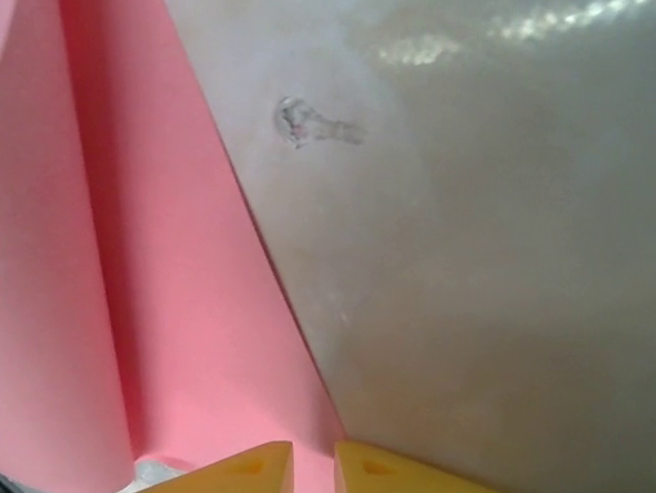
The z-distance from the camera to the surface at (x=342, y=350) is 77 millimeters.
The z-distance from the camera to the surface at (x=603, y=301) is 51 millimeters.
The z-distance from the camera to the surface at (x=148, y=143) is 84 millimeters.
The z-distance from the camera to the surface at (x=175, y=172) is 83 millimeters.
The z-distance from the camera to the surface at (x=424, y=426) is 72 millimeters.
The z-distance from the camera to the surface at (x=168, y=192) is 87 millimeters.
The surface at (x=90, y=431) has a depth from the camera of 120 millimeters.
